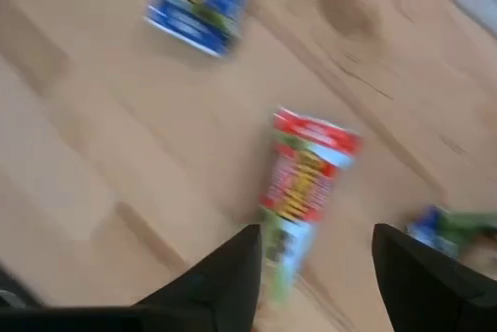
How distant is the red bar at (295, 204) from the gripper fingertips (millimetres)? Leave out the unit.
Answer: 51
